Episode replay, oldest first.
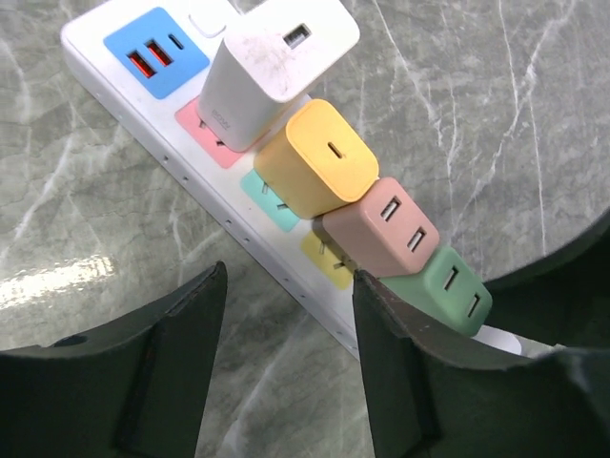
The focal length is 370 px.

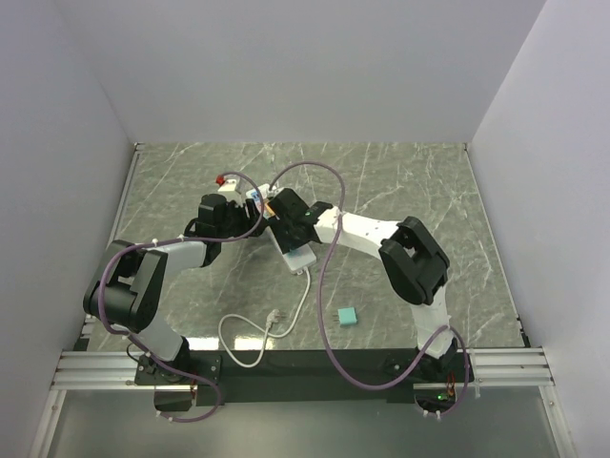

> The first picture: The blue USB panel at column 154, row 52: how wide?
0.034 m
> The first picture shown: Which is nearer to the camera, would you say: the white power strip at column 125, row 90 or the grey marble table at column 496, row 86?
the white power strip
